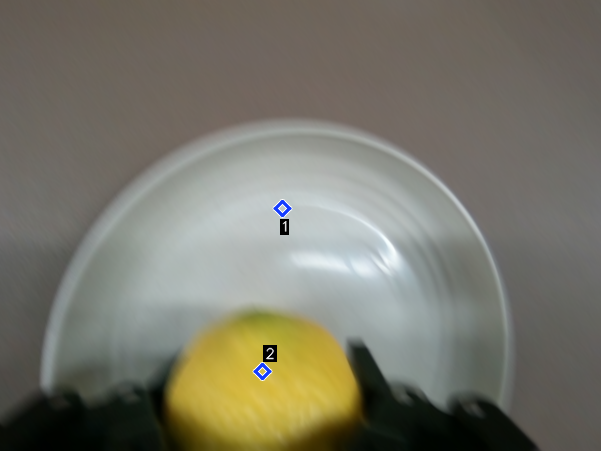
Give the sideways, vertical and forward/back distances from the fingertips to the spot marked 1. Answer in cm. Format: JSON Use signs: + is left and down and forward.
{"left_cm": 0.0, "down_cm": -7.1, "forward_cm": 1.2}
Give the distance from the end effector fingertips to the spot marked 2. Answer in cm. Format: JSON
{"answer_cm": 6.3}
